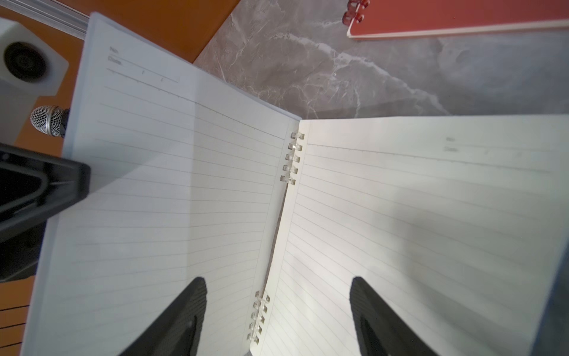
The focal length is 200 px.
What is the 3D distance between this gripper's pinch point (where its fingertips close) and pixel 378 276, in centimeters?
6.9

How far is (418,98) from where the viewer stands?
0.122m

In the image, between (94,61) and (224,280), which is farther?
(224,280)

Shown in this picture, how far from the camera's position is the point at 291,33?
23.1cm

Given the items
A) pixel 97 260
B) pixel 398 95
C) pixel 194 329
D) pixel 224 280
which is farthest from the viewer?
pixel 224 280

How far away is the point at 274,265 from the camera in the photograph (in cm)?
19.4

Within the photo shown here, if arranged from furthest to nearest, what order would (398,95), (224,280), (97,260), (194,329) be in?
(224,280), (398,95), (97,260), (194,329)

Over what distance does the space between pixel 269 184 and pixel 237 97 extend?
72mm

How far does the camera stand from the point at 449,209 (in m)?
0.104

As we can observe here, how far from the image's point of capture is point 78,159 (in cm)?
9.4

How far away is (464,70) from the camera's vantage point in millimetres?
107

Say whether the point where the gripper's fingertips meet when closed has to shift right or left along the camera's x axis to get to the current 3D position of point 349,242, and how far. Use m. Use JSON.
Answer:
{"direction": "right", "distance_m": 0.050}

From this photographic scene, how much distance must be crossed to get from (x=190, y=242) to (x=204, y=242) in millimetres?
11

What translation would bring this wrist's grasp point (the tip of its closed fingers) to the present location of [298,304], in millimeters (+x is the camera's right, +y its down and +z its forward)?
(16, 51, 72)

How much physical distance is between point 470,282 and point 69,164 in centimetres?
19.1

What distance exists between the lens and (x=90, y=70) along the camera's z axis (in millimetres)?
92

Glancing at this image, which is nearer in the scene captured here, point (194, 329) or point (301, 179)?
point (194, 329)

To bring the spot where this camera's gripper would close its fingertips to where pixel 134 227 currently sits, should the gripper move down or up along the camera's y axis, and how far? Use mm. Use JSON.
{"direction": "up", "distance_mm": 23}

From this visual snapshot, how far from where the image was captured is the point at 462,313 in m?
0.095

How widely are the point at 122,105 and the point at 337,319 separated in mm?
181

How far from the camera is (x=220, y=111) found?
13.7 cm

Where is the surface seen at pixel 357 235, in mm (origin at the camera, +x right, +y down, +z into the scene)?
(55, 39, 138)

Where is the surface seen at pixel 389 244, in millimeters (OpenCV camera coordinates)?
(68, 40, 122)

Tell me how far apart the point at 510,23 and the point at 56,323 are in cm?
25.7

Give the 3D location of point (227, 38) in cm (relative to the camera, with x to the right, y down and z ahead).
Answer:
(-9.9, -24.3, 38.3)

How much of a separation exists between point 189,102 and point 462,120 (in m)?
0.153

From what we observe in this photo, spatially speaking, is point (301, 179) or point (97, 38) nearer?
point (97, 38)
